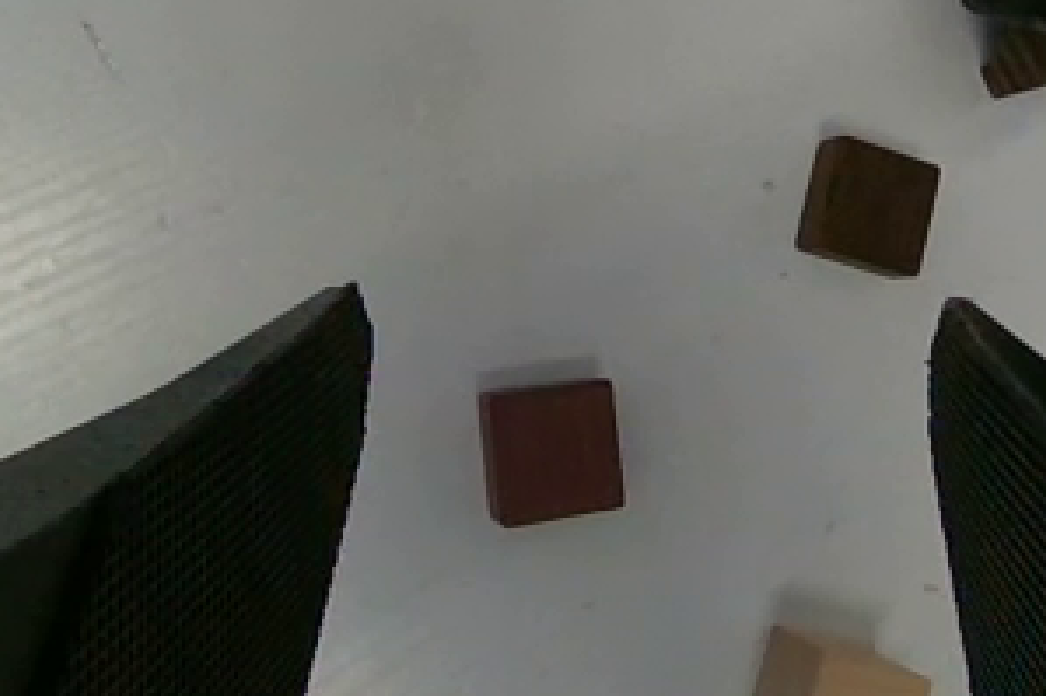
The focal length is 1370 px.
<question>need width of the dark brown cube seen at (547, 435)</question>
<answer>The estimated width of the dark brown cube seen at (547, 435) is 3.1 cm.</answer>
